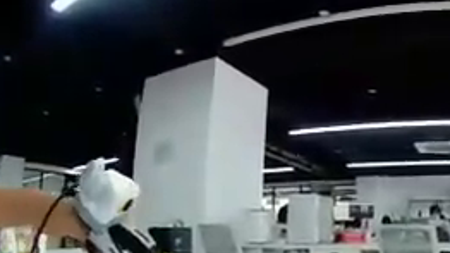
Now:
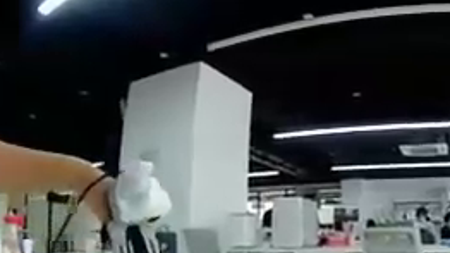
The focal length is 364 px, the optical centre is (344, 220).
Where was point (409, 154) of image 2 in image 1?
[425, 151]
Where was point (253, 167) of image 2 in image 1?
[268, 163]
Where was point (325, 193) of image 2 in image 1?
[340, 190]
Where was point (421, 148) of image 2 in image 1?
[437, 146]
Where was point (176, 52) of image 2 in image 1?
[191, 48]
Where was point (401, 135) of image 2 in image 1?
[416, 132]
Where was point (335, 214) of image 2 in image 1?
[351, 210]
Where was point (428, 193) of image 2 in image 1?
[443, 191]
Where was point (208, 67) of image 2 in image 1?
[224, 64]
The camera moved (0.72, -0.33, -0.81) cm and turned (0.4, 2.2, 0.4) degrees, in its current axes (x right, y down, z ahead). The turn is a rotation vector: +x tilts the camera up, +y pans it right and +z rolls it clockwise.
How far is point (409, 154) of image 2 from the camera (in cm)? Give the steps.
Same point in image 1: (425, 151)
Lens distortion: small
With the camera's turn undone = (425, 151) rotated by (-0.4, -2.2, -0.4) degrees = (410, 154)
Shift in x = 410 − 409 = 1 px, too small to triangulate
Depth ≈ 568.9 cm
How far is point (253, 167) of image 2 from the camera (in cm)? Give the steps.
Same point in image 1: (268, 163)
Lens distortion: small
With the camera's turn undone = (268, 163) rotated by (-0.4, -2.2, -0.4) degrees = (253, 166)
Shift in y = 166 − 167 = -1 px, too small to triangulate
Depth ≈ 584.5 cm
